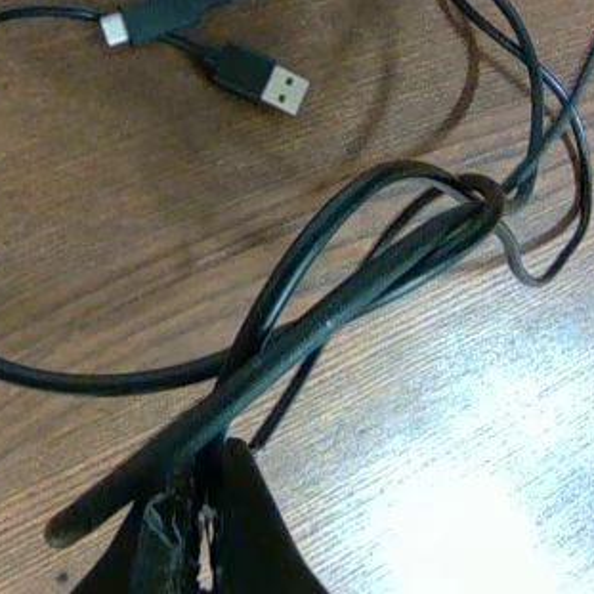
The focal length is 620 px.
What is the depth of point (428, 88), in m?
0.226
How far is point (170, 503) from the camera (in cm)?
7.1
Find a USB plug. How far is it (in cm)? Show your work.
Location: (247, 71)
Edge pixels: (209, 57), (302, 97)
Apparent size = √((302 − 209)² + (97 − 57)²) = 101 px
Physical size ≈ 3.4 cm
Distance from the camera = focal length × physical size / apparent size = 620 × 3.4 / 101 = 20.9 cm
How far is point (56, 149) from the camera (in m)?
0.181
